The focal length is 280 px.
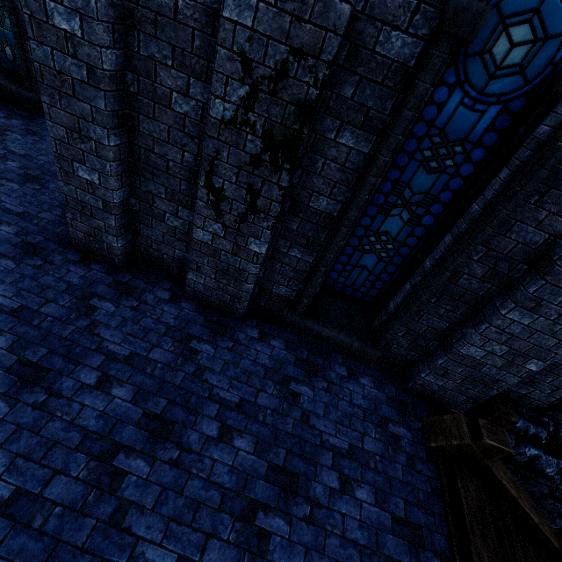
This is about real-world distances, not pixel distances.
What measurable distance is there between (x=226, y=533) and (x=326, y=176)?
12.1ft

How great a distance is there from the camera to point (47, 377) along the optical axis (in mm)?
3072

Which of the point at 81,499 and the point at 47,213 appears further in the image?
the point at 47,213

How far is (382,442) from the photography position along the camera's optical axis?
12.3ft

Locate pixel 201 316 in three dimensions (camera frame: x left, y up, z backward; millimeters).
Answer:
(1211, -542, -4281)

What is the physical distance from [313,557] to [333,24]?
465cm

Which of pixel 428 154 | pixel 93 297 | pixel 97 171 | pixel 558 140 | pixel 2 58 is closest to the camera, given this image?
pixel 558 140

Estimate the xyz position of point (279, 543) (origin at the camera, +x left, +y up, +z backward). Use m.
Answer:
(0.01, -2.51, -2.68)

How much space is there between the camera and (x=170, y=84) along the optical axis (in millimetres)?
2957

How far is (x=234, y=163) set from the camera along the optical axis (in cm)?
299

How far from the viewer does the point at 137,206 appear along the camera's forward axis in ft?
13.1

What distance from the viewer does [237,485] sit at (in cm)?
291

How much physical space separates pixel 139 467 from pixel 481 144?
4.81 m

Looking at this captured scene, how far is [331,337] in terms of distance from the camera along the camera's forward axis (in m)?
4.16

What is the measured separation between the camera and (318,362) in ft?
14.3

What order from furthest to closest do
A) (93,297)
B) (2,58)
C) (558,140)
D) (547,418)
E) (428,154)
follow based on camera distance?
(2,58), (547,418), (93,297), (428,154), (558,140)

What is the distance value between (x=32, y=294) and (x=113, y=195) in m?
1.69

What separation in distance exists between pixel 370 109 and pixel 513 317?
9.25 ft

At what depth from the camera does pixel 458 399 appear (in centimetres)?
431

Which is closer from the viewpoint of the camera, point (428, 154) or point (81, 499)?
point (81, 499)

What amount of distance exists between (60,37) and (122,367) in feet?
11.3

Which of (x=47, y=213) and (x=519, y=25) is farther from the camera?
(x=47, y=213)

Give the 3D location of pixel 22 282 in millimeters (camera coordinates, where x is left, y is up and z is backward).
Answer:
(3469, -18, -3770)
